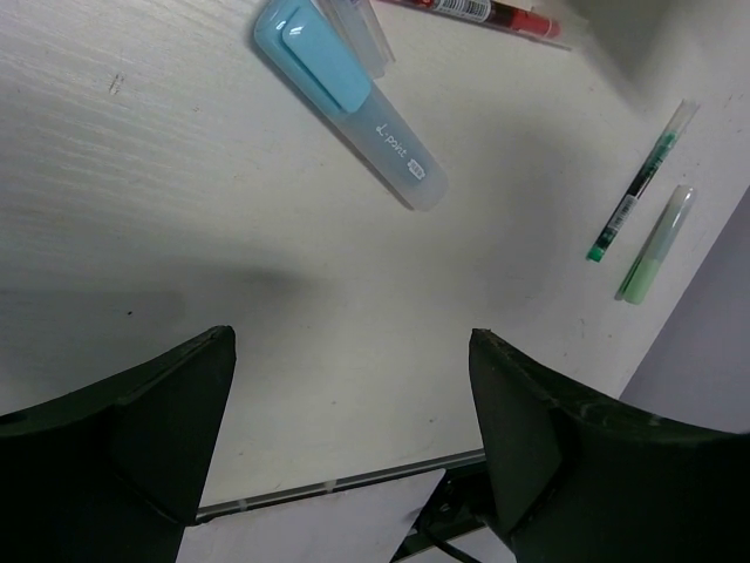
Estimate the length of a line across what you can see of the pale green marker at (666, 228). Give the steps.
Actual span ≈ 11.7 cm
Edge pixels: (627, 302), (688, 187)
Apparent span = √((688 − 627)² + (302 − 187)²) = 130 px
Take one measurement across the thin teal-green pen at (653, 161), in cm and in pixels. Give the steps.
Actual span ≈ 14.5 cm
Edge pixels: (592, 260), (692, 100)
Apparent span = √((692 − 592)² + (260 − 100)²) = 189 px
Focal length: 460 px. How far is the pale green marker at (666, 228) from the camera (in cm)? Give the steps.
Distance from the camera = focal length × actual span ÷ apparent span = 460 × 11.7 ÷ 130 = 41.4 cm
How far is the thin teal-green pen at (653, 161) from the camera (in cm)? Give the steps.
Distance from the camera = focal length × actual span ÷ apparent span = 460 × 14.5 ÷ 189 = 35.3 cm
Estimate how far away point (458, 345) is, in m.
0.33
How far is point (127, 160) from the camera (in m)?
0.16
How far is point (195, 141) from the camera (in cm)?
16.6
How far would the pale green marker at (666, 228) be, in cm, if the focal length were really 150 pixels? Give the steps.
Distance from the camera = focal length × actual span ÷ apparent span = 150 × 11.7 ÷ 130 = 13.5 cm
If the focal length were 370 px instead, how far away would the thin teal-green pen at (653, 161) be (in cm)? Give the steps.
Distance from the camera = focal length × actual span ÷ apparent span = 370 × 14.5 ÷ 189 = 28.4 cm
